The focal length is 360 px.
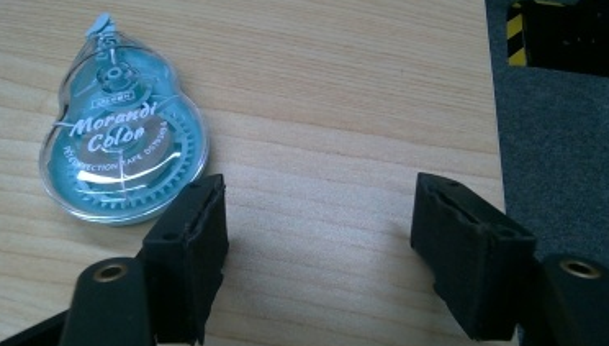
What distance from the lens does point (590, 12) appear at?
116.3 cm

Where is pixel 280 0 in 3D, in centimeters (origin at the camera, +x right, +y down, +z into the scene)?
(-1.2, -8.3, 17.2)

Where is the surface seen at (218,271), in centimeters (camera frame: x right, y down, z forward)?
(-2.1, 2.4, 8.8)

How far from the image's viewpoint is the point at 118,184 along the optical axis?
10.5 centimetres

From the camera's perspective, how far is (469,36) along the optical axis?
162 mm

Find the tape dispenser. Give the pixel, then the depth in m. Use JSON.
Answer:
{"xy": [123, 138], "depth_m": 0.107}

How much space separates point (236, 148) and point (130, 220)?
0.042 meters

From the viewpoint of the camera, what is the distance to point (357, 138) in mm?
130

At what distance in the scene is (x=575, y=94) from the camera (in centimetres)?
107.2

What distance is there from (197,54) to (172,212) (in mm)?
100

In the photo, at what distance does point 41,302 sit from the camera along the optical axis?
97 millimetres

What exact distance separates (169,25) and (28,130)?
7.4cm

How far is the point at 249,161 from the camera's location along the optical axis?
0.407 feet

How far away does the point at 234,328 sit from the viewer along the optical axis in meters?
0.096

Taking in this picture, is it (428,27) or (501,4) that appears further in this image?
(501,4)

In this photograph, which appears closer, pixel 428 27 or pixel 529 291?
pixel 529 291

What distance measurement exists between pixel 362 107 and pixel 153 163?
0.078m

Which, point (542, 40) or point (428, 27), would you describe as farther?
point (542, 40)
